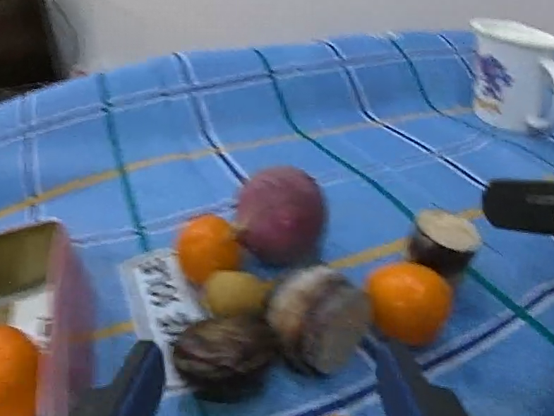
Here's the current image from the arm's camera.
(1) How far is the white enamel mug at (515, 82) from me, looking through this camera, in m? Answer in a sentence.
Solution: The white enamel mug at (515, 82) is at a depth of 0.334 m.
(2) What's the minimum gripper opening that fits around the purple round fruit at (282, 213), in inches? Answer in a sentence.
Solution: From the image, the width of the purple round fruit at (282, 213) is estimated at 1.9 in.
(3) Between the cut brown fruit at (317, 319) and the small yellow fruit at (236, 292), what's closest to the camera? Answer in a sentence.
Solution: The cut brown fruit at (317, 319) and the small yellow fruit at (236, 292) differ in depth, and the closer of them is the cut brown fruit.
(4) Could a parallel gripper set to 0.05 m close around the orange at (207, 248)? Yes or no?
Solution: yes
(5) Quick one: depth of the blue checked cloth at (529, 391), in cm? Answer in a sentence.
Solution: The distance between the lens and the blue checked cloth at (529, 391) is 15.2 cm.
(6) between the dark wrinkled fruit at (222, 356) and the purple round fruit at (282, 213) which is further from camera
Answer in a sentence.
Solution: In this photo, of the dark wrinkled fruit at (222, 356) and the purple round fruit at (282, 213), the more distant one is the purple round fruit.
